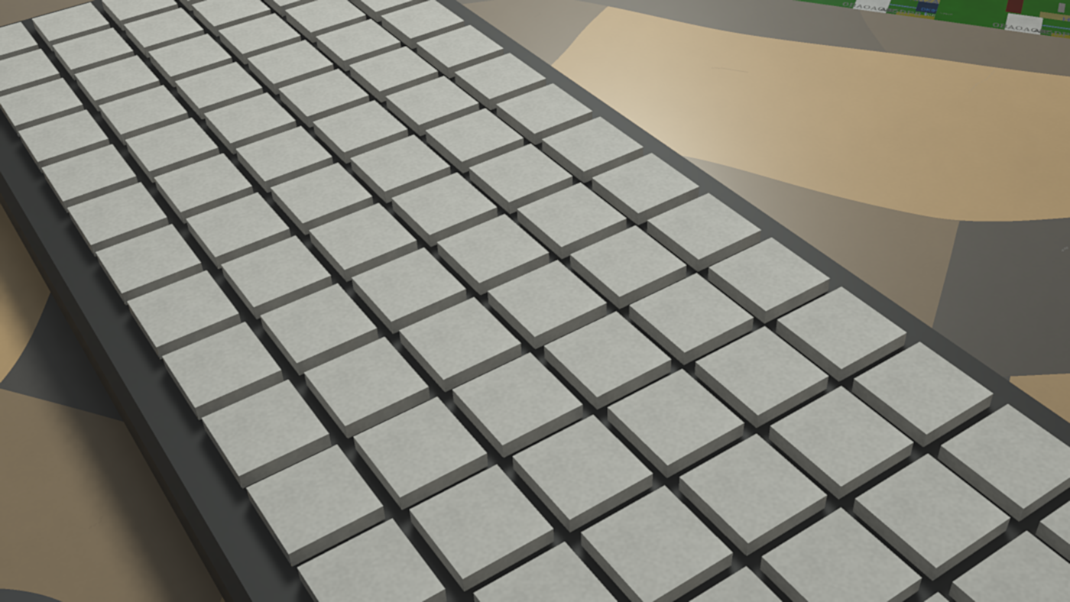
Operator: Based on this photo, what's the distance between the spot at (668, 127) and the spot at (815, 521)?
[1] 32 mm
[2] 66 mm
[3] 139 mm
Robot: 3
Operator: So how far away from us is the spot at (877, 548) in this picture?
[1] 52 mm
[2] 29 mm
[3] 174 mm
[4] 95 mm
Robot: 3
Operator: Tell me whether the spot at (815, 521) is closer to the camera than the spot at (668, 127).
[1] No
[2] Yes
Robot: 2
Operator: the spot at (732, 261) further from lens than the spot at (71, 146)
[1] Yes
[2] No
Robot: 2
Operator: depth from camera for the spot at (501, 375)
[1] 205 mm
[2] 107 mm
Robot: 1
